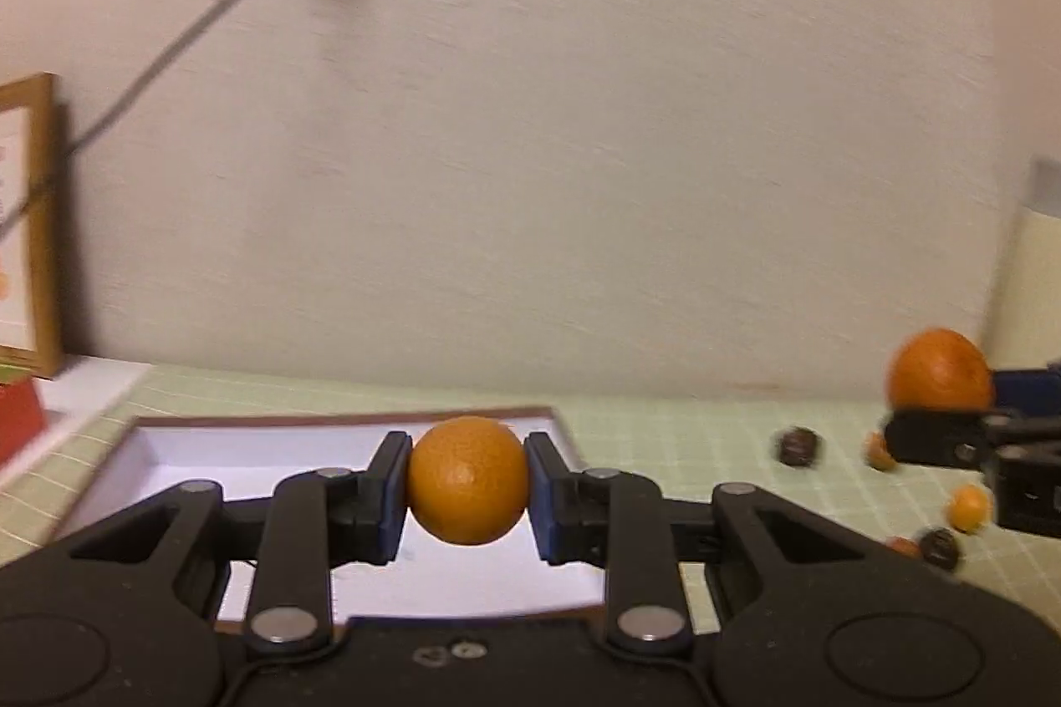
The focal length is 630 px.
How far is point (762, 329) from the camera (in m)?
0.55
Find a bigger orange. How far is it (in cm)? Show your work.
Position in the image: (468, 469)
Endpoints: (467, 416), (467, 545)
Apparent span = 545 - 416 = 129 px
Physical span ≈ 2.9 cm
Distance = focal length · physical span / apparent span = 630 · 2.9 / 129 = 14.2 cm
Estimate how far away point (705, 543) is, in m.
0.09
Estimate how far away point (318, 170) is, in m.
0.57
